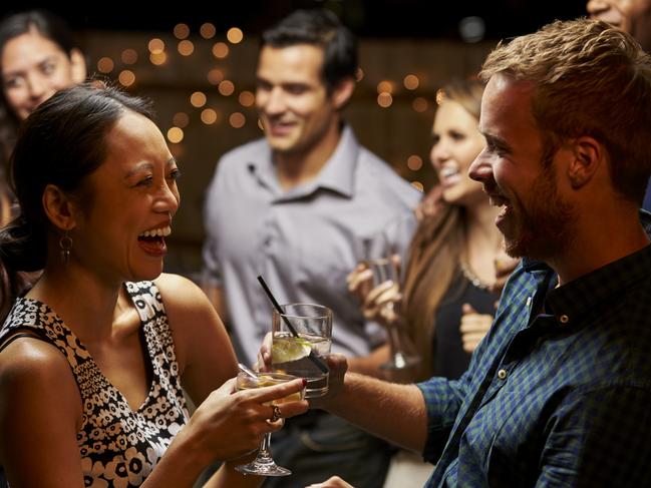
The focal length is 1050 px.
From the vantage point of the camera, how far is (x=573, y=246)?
182cm

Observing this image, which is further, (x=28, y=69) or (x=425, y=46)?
(x=425, y=46)

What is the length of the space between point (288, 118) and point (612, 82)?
2710 mm

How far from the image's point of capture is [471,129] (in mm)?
3705

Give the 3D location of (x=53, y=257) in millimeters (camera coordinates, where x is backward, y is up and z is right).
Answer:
(-2082, -26, -539)

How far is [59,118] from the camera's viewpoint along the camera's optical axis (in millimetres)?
2016

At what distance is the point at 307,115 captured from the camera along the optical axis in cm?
441

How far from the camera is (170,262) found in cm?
541

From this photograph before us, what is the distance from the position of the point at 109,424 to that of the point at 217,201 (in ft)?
8.74

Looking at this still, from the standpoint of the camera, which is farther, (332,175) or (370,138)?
(370,138)

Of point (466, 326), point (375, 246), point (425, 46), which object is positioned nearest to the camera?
point (466, 326)

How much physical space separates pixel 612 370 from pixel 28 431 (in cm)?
100

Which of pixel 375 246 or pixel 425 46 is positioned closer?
pixel 375 246

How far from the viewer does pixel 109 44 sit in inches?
219

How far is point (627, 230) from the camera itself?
1.82 meters

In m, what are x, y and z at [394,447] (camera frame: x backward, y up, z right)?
(-3.54, -0.69, 0.23)

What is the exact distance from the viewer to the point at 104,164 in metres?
2.01

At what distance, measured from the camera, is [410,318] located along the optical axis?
11.5 feet

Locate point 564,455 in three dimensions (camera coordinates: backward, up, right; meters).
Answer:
(-1.68, -0.34, 0.38)

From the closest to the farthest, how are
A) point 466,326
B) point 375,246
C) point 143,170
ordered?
point 143,170 → point 466,326 → point 375,246

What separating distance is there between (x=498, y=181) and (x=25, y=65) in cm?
305

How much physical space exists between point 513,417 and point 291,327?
492mm

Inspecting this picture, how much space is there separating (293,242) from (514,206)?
255 cm
